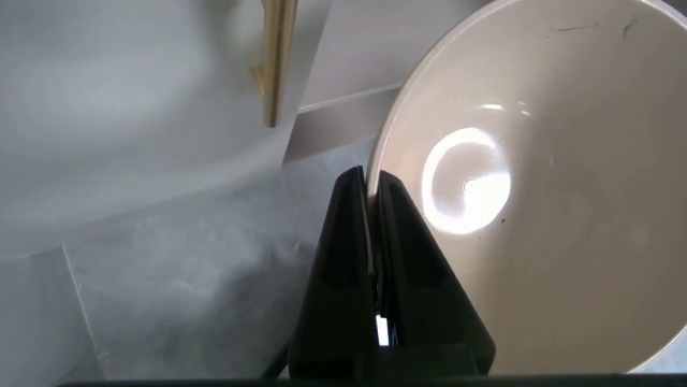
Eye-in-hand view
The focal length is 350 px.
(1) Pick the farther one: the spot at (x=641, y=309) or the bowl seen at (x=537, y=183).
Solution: the bowl seen at (x=537, y=183)
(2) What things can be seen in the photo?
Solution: A pale bowl held at its rim by black gripper jaws, a tan stick-like object, a white surface and a grey surface are in view.
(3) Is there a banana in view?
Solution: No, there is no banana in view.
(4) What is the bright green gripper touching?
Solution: The gripper is black, not green.
